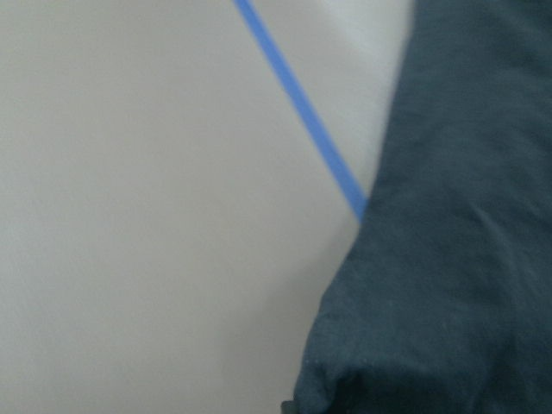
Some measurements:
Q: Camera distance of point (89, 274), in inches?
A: It's about 8.6 inches away.
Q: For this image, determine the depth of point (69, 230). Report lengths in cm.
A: I'd estimate 23.2 centimeters.
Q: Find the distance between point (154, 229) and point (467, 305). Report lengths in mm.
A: 165 millimeters
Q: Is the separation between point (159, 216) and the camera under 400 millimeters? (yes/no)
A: Yes
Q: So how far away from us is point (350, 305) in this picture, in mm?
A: Point (350, 305) sits about 191 millimeters away.
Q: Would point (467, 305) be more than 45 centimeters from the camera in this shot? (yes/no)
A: No
